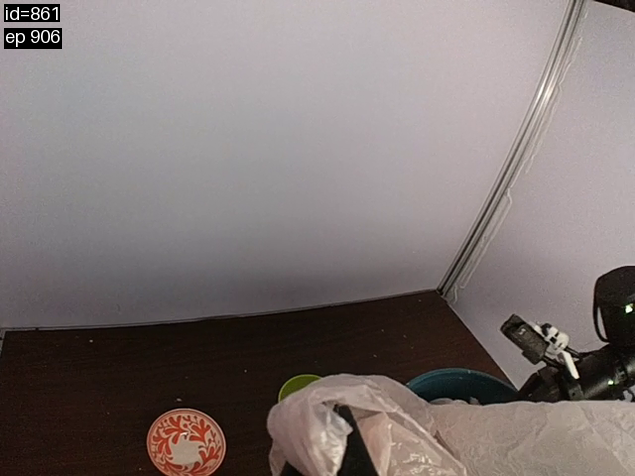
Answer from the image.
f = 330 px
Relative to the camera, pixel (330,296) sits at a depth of 791 mm.
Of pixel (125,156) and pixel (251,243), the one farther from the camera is pixel (251,243).
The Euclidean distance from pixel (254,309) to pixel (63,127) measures 522 mm.
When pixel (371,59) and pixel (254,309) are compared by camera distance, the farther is pixel (254,309).
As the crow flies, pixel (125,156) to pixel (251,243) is 276 mm.
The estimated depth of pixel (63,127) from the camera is 343 mm.
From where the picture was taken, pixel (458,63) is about 542 mm away.
